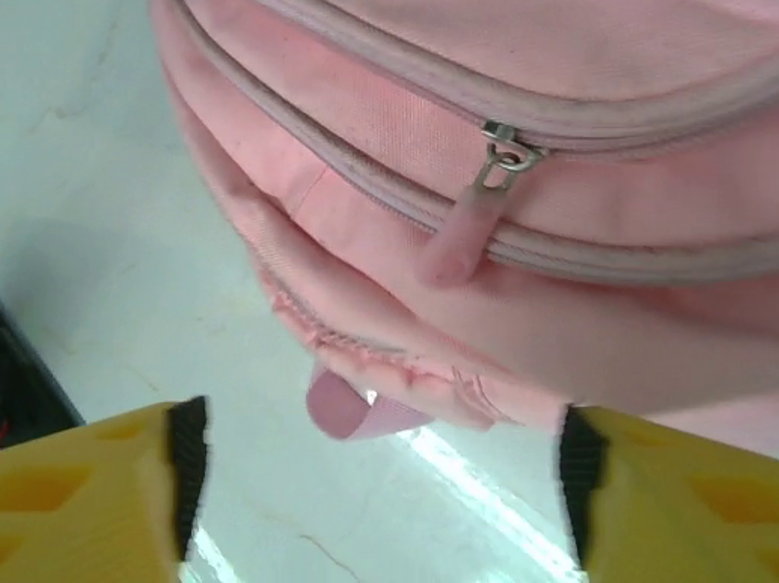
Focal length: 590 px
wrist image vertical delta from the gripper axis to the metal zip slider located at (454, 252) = 0.6 centimeters up
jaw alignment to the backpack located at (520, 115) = 2.6 centimeters right, 3.9 centimeters up
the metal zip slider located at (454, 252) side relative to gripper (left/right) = right
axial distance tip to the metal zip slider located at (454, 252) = 4.8 centimeters
